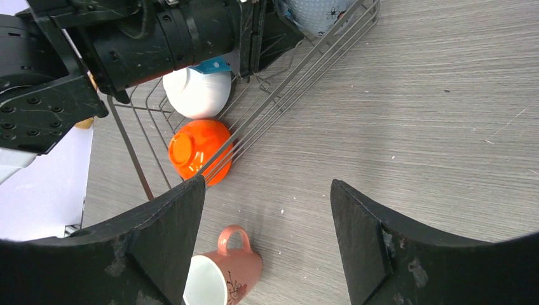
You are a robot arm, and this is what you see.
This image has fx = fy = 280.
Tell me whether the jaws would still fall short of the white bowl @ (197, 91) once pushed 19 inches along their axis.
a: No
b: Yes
a
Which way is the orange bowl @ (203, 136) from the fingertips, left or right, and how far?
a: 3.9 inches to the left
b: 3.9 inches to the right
a
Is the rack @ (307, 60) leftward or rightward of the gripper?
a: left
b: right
b
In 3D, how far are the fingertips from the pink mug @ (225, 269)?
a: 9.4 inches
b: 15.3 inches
a
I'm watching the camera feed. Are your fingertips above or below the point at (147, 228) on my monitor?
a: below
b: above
b
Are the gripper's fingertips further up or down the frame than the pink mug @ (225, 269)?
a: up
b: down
a
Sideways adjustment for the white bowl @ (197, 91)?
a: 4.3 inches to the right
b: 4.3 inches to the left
b
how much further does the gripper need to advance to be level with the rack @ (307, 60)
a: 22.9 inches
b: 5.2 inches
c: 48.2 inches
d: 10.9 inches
d
